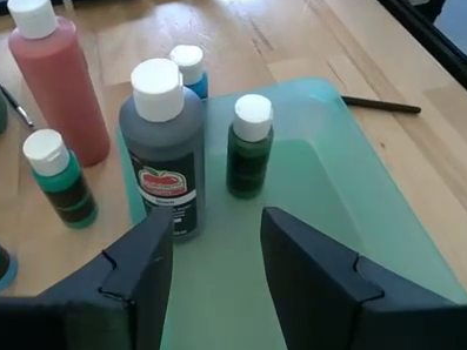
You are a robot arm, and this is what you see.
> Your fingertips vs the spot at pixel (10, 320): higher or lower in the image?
Higher.
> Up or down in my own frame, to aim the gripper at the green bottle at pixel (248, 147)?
Down.
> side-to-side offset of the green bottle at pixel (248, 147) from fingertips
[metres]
0.039 metres right.
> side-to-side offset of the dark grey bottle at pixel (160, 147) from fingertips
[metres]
0.022 metres left.
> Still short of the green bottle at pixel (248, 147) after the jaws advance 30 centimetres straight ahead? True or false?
False.
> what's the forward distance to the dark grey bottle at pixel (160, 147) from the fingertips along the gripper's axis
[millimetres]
103 millimetres.
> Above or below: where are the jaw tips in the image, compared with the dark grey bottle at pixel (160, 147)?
Below.
